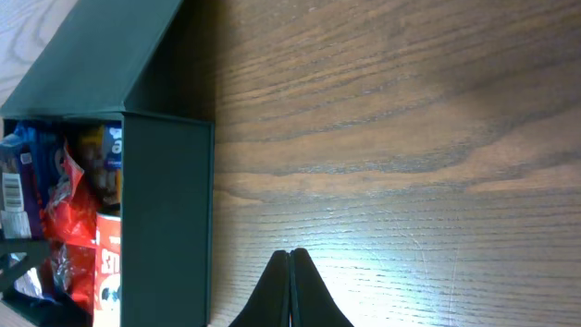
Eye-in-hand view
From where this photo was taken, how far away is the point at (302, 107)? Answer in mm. 215
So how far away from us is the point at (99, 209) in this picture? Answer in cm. 24.7
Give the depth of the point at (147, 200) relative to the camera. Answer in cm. 20.4
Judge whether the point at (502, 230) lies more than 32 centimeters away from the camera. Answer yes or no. no
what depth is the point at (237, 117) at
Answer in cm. 24.4
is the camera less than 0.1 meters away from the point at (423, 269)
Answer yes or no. no
